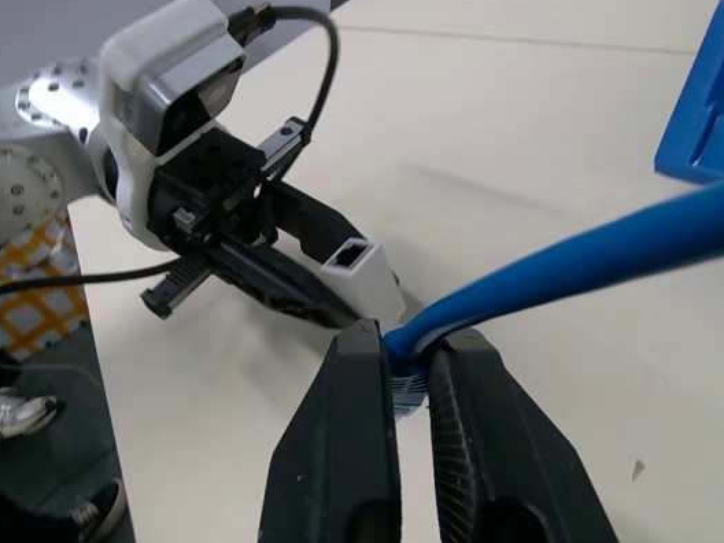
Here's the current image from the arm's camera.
1. What depth would a depth sensor at the camera report for the spot at pixel (206, 265) (inches)?
8.7 in
2. From this vantage point, how far off is the spot at pixel (98, 322) (inches)?
14.8 in
3. need distance the spot at pixel (206, 265) to the spot at pixel (135, 70)
I need it in inches.
3.3 in
4. From this vantage point, how far off is the spot at pixel (135, 70) (inches)?
6.5 in
5. how much further back is the spot at pixel (170, 173) compared to the spot at pixel (375, 336)
I need it in inches.
4.8 in
6. What's the camera's distance to the spot at pixel (598, 232) (inches)?
2.3 in
7. Checking: how far is the spot at pixel (98, 322) from the spot at pixel (170, 173) (inches)?
8.5 in
